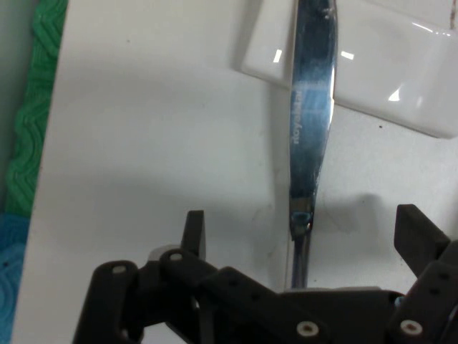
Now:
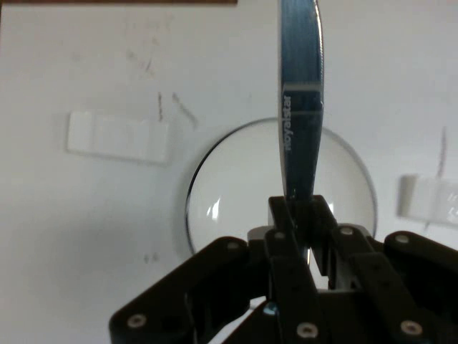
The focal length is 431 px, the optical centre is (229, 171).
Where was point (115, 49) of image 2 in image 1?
out of view
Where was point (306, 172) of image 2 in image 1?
moved
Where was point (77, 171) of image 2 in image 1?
[250, 116]
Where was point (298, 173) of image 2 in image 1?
moved
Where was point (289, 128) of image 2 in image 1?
moved
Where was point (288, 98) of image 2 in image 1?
moved
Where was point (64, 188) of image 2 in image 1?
[217, 146]
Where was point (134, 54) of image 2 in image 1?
out of view
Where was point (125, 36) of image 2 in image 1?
out of view
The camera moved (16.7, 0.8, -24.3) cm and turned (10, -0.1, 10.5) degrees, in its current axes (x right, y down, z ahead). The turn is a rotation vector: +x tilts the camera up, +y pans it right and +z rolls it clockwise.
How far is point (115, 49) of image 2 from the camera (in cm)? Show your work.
Match in image 1: out of view, so can't triangulate
Depth ≈ 46.5 cm
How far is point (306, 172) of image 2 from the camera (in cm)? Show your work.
Match in image 1: it moved, so can't triangulate
Depth ≈ 18.6 cm
